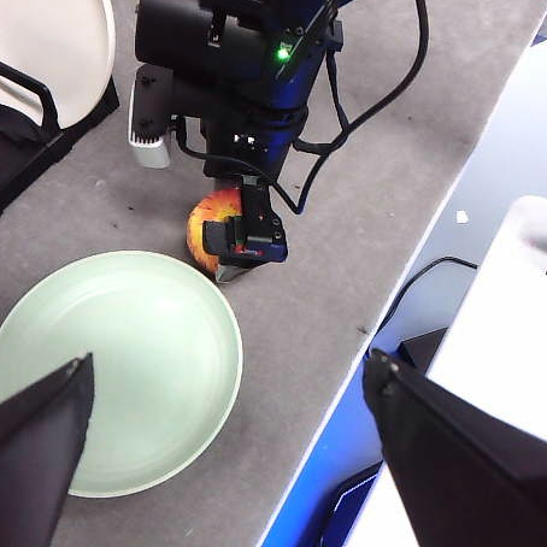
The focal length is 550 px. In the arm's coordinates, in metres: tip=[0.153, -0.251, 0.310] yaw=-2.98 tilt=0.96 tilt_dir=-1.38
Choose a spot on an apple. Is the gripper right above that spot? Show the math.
Apple: at (198, 234)
Where the gripper would land: (250, 544)
Gap right in the image ≈ -0.037 m
Gap up in the image ≈ 0.220 m
Image right, in the arm's axes = (cos(yaw), sin(yaw)) = (cos(-2.98), sin(-2.98)) = (-0.987, -0.161)
Image up, in the arm's axes = (-sin(yaw), cos(yaw)) = (0.161, -0.987)
Move = gap right · image right + gap up · image up = -0.037 · (-0.987, -0.161) + 0.220 · (0.161, -0.987) = (0.072, -0.211) m
Goal = tip + move = (0.153, -0.251) + (0.072, -0.211) = (0.225, -0.462) m
Distance to move = √(0.072² + (-0.211)²) = 0.223 m
Lined up (within 0.02 m)? 0.223 ≥ 0.02, so no
